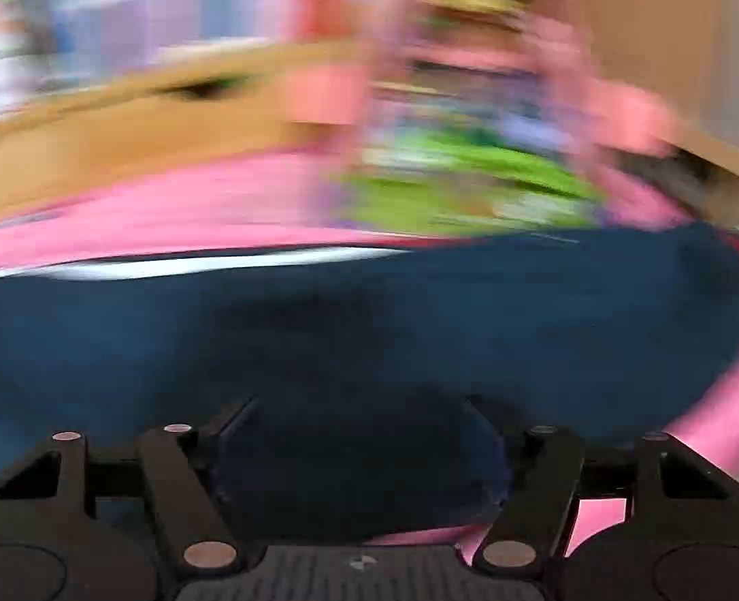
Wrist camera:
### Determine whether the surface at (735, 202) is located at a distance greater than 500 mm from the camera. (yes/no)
No.

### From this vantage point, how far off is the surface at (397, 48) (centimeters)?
22.8 cm.

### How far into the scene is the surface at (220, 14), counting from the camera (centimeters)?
34.2 cm.

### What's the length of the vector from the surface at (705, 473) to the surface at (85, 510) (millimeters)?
99 mm.

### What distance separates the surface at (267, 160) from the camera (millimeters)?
336 mm.

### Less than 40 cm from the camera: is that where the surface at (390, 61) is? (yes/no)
Yes.

